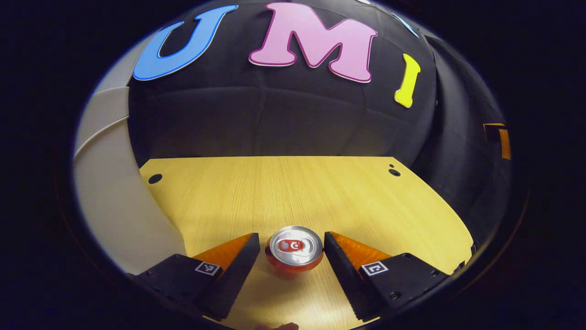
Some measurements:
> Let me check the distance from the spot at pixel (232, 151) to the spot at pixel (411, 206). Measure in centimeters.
63.4
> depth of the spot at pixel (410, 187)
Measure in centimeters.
43.6
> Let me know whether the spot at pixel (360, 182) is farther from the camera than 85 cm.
No
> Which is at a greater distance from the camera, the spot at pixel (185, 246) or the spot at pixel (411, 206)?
spot at pixel (411, 206)
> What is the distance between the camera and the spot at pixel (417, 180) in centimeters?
48.6
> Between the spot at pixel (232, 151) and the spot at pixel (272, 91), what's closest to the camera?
spot at pixel (272, 91)
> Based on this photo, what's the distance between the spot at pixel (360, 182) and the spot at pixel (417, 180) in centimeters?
35.2
